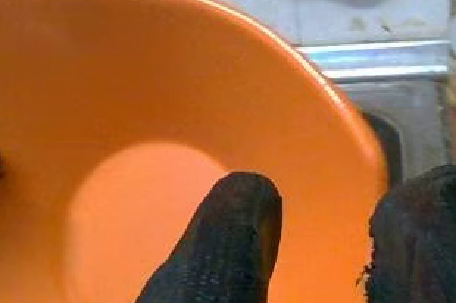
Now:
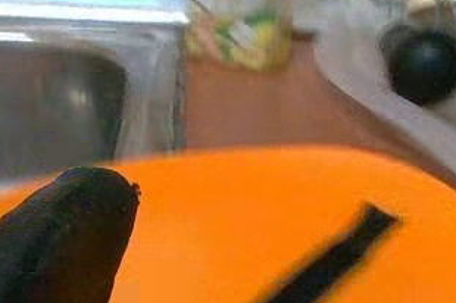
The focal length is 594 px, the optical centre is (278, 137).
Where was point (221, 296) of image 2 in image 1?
out of view
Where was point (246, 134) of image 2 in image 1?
out of view
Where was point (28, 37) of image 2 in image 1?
hidden
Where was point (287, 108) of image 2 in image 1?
out of view
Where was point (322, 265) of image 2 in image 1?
out of view
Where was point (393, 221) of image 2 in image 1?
out of view
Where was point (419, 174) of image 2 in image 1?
out of view
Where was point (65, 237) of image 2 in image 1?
on the gripper
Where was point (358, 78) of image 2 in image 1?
out of view
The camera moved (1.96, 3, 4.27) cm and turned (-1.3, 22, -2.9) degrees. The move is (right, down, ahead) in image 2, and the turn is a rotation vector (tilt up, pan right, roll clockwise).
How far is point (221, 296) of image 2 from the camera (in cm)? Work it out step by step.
Same point in image 1: out of view, so can't triangulate
Depth by eye ≈ 20.8 cm
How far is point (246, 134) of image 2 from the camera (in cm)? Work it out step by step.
Same point in image 1: out of view, so can't triangulate
Depth by eye ≈ 35.2 cm
